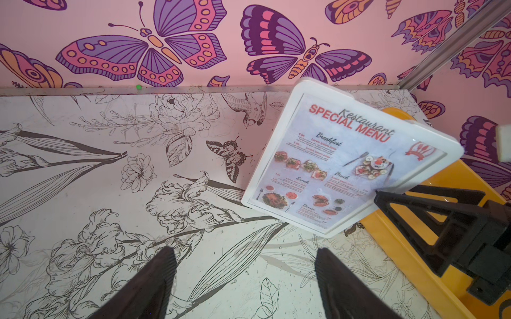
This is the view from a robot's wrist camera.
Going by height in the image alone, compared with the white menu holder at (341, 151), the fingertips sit lower.
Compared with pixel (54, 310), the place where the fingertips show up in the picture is higher.
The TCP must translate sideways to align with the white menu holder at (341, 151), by 10 cm right.
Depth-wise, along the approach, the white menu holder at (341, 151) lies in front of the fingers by 11 cm.
